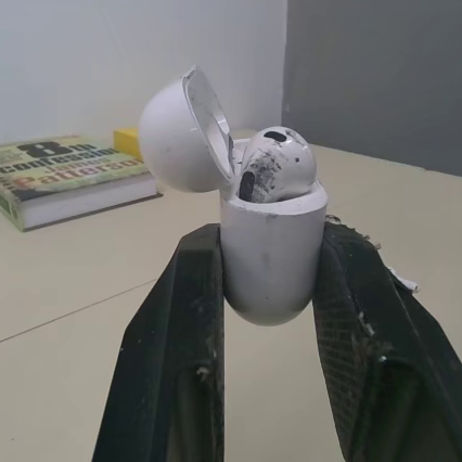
If I put my fingers on the left side of the earbud at 278,168, from the camera's view, are they between the earbud at 278,168 and the lid?

yes

Should I tell a person facing the camera to turn to their left from the lid to find the earbud at 278,168?

yes

